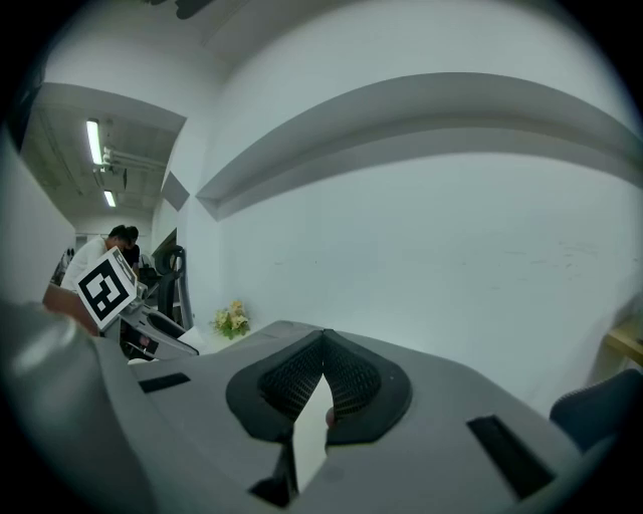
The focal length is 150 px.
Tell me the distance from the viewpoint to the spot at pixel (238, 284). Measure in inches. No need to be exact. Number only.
29
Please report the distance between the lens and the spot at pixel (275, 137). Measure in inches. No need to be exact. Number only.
17
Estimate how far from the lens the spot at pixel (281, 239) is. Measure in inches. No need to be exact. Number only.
23
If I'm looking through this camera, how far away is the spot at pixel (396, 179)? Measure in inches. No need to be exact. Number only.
15
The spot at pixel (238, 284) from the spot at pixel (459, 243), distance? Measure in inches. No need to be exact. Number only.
36
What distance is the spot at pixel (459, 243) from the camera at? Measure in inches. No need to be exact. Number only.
12
